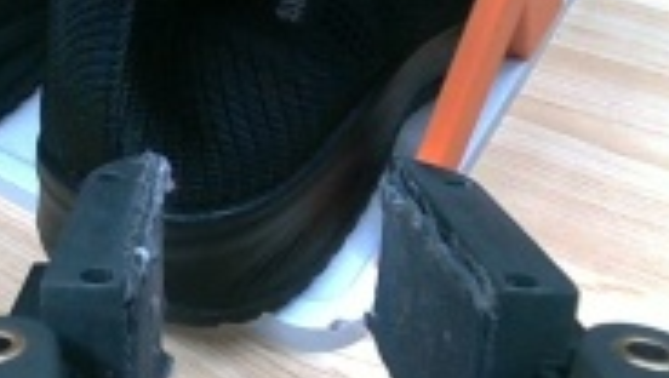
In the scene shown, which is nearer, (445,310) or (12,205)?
(445,310)

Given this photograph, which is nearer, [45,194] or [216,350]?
[45,194]

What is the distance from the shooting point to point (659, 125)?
293 mm

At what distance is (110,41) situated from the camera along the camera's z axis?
0.561ft

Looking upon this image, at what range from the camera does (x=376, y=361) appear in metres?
0.224

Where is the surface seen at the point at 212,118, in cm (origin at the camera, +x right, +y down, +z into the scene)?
(-3.0, -1.7, 19.3)

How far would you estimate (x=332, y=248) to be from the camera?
0.227 metres

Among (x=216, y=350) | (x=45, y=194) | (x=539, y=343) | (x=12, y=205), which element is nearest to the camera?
(x=539, y=343)

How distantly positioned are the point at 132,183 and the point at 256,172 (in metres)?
0.097

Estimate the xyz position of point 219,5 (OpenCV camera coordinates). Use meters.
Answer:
(-0.031, -0.049, 0.210)

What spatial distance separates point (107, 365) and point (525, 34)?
0.720ft

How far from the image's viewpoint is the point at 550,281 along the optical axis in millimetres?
80

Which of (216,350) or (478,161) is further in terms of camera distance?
(478,161)

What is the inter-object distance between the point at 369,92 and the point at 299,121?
1.08 inches

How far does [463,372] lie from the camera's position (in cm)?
8.5

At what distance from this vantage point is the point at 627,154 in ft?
0.927

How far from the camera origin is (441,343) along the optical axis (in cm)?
9.0

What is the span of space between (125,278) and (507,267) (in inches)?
1.51

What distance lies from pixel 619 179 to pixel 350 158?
104 millimetres

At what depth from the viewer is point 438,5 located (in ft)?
0.814

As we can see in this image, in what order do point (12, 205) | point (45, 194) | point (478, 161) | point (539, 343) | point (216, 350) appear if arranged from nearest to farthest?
point (539, 343)
point (45, 194)
point (216, 350)
point (12, 205)
point (478, 161)

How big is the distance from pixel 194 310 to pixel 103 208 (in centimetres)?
11.2

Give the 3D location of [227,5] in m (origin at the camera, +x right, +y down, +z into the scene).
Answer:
(-0.029, -0.049, 0.211)
